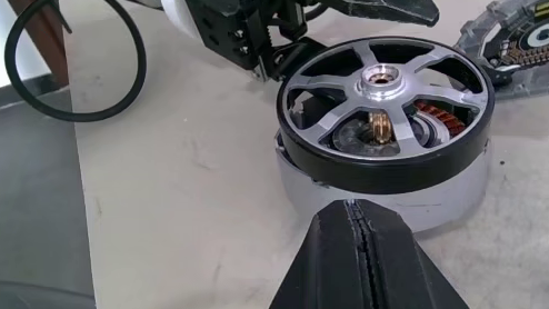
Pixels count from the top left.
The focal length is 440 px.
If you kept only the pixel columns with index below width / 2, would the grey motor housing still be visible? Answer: no
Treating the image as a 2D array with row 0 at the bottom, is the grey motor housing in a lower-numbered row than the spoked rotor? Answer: yes
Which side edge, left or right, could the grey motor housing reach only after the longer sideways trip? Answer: left
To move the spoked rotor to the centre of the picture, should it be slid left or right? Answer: left
